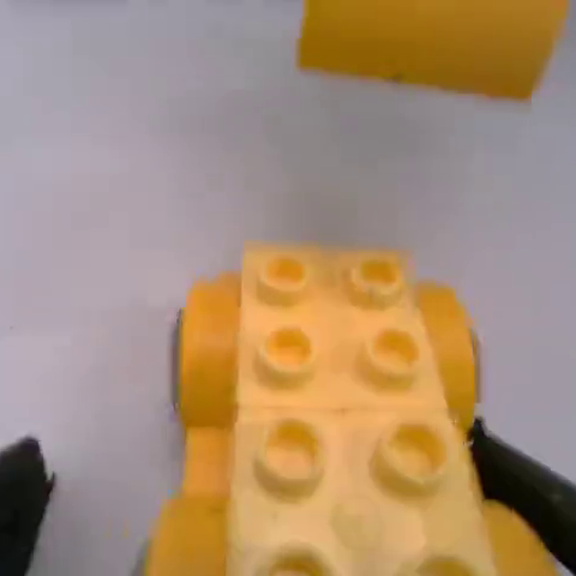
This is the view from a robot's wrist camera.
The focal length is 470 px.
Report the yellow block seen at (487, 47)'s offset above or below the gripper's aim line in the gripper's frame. 0.075 m up.
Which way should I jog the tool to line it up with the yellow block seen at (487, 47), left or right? Right.
